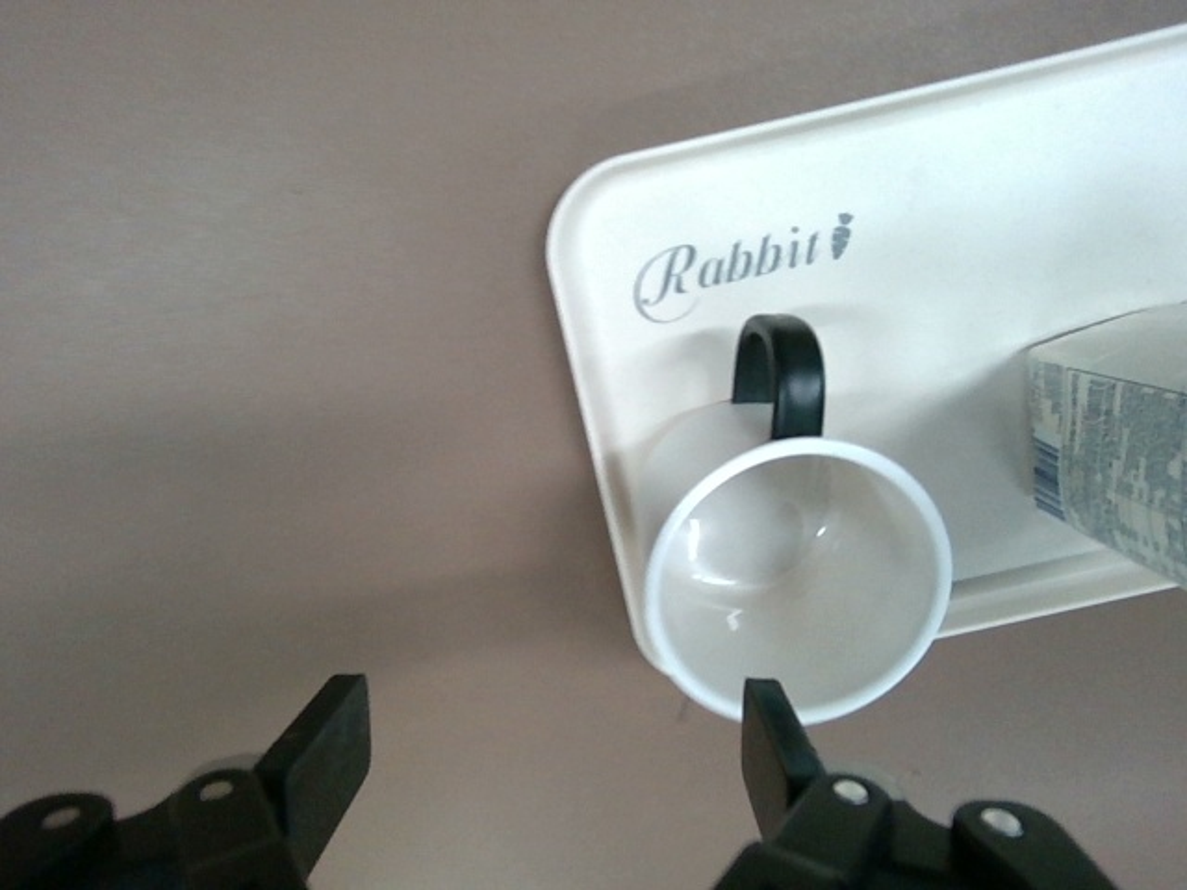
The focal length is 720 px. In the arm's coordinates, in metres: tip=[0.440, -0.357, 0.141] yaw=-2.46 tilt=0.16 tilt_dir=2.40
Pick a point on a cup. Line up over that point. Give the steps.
Cup: pixel (798, 551)
Spot straight below the gripper: (566, 518)
Error right in the image ≈ 0.098 m
Error up in the image ≈ -0.016 m
Image right, in the arm's axes = (cos(yaw), sin(yaw)) = (cos(-2.46), sin(-2.46)) = (-0.777, -0.630)
Image up, in the arm's axes = (-sin(yaw), cos(yaw)) = (0.630, -0.777)
Move = error right × image right + error up × image up = 0.098 × (-0.777, -0.630) + (-0.016) × (0.630, -0.777) = (-0.086, -0.049) m
Goal = tip + move = (0.440, -0.357) + (-0.086, -0.049) = (0.354, -0.406) m
Length of the move = √((-0.086)² + (-0.049)²) = 0.099 m
Already lined up (within 0.02 m)? 0.099 ≥ 0.02, so no
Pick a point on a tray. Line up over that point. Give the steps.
Tray: pixel (954, 223)
Spot straight below the gripper: (566, 518)
Error right in the image ≈ 0.151 m
Error up in the image ≈ 0.117 m
Image right, in the arm's axes = (cos(yaw), sin(yaw)) = (cos(-2.46), sin(-2.46)) = (-0.777, -0.630)
Image up, in the arm's axes = (-sin(yaw), cos(yaw)) = (0.630, -0.777)
Move = error right × image right + error up × image up = 0.151 × (-0.777, -0.630) + 0.117 × (0.630, -0.777) = (-0.044, -0.186) m
Goal = tip + move = (0.440, -0.357) + (-0.044, -0.186) = (0.396, -0.543) m
Length of the move = √((-0.044)² + (-0.186)²) = 0.191 m
Already lined up (within 0.02 m)? 0.191 ≥ 0.02, so no
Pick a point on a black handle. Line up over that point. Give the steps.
Black handle: pixel (781, 362)
Spot straight below the gripper: (566, 518)
Error right in the image ≈ 0.067 m
Error up in the image ≈ 0.073 m
Image right, in the arm's axes = (cos(yaw), sin(yaw)) = (cos(-2.46), sin(-2.46)) = (-0.777, -0.630)
Image up, in the arm's axes = (-sin(yaw), cos(yaw)) = (0.630, -0.777)
Move = error right × image right + error up × image up = 0.067 × (-0.777, -0.630) + 0.073 × (0.630, -0.777) = (-0.006, -0.099) m
Goal = tip + move = (0.440, -0.357) + (-0.006, -0.099) = (0.434, -0.456) m
Length of the move = √((-0.006)² + (-0.099)²) = 0.099 m
Already lined up (within 0.02 m)? 0.099 ≥ 0.02, so no
